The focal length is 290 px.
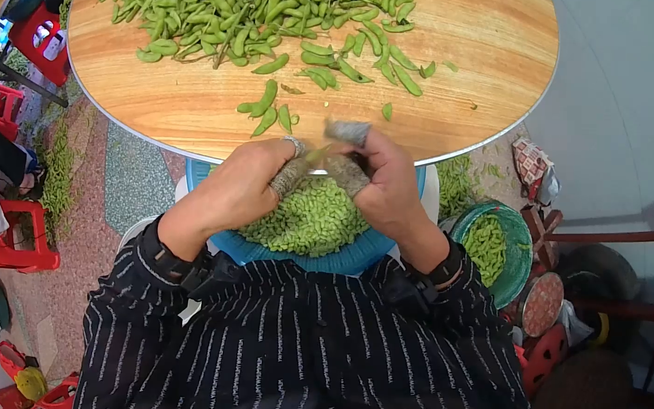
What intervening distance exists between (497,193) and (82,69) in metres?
1.405

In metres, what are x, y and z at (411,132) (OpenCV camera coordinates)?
(0.102, -0.083, 0.322)

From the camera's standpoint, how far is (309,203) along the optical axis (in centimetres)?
55.7

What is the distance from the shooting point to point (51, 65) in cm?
100.2

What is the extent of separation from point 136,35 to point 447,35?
47.5 cm

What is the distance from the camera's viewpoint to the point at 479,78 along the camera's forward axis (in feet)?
1.086

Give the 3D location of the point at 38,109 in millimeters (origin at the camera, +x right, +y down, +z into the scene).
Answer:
(-1789, -552, 1002)

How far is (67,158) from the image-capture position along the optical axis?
1002 millimetres

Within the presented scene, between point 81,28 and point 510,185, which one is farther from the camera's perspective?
point 510,185

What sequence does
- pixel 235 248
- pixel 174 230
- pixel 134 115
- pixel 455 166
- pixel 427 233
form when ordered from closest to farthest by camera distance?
pixel 174 230 → pixel 427 233 → pixel 134 115 → pixel 235 248 → pixel 455 166

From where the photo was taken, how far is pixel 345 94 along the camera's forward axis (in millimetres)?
320

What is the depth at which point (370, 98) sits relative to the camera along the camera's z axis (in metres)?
0.322

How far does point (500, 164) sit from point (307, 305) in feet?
3.858

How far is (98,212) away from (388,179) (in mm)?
1336

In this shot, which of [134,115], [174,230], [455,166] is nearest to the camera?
[174,230]

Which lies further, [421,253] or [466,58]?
[466,58]

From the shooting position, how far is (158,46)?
302mm

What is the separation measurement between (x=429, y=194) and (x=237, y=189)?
42.3 cm

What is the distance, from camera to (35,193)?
85.4 centimetres

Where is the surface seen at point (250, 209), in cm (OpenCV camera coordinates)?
(-6.1, 0.4, 22.4)

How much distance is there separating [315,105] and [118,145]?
3.829 feet

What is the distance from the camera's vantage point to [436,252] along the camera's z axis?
0.849 feet

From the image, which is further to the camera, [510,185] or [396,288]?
[510,185]
